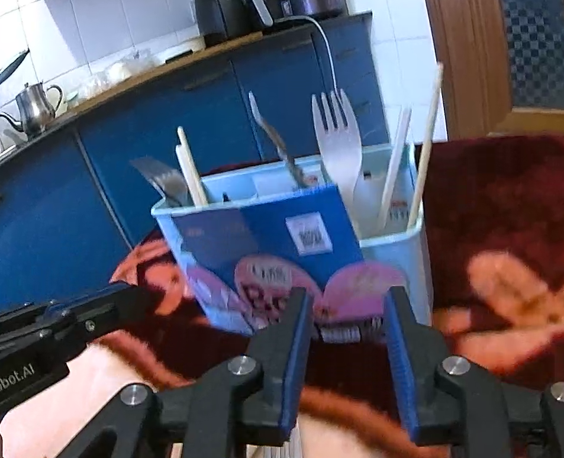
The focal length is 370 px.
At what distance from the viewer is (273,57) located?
1019 millimetres

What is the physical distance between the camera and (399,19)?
1.251 meters

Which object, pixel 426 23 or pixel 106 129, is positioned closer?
pixel 106 129

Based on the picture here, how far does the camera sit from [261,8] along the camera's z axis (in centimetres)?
106.5

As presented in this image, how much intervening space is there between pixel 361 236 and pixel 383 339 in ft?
0.243

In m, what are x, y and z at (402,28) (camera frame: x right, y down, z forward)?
(0.471, -0.825, 1.268)

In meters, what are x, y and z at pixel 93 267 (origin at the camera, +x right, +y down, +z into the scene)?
(-0.427, 0.091, 0.737)

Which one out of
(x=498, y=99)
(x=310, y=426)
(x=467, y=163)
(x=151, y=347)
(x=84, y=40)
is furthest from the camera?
(x=498, y=99)

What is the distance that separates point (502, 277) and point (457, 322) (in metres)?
0.051

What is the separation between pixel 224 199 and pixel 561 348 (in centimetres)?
27.5

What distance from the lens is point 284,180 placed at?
10.61 inches

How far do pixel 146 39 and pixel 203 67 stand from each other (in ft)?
1.822

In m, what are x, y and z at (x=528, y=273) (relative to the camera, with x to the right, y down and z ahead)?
(0.186, 0.038, 0.229)

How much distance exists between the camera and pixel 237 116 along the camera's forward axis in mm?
965

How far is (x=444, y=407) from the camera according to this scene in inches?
2.56

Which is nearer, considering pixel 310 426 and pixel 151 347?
pixel 310 426

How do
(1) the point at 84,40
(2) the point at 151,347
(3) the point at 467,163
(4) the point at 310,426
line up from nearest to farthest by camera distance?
(4) the point at 310,426, (2) the point at 151,347, (3) the point at 467,163, (1) the point at 84,40

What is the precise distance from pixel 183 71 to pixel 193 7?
723 mm

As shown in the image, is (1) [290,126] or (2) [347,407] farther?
(1) [290,126]

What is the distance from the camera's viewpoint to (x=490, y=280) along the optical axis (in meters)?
0.244

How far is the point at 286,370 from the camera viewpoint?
0.082 m

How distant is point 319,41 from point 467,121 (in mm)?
686

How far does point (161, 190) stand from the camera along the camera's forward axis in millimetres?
286
